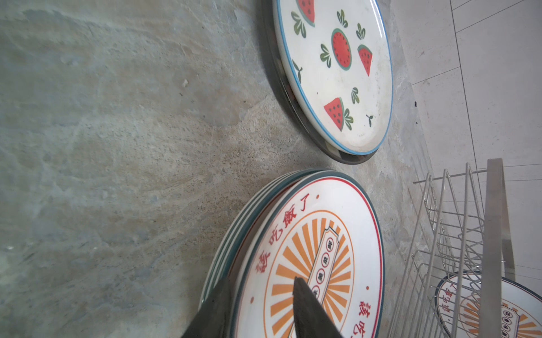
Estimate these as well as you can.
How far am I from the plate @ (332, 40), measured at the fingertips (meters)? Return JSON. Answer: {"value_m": 0.229}
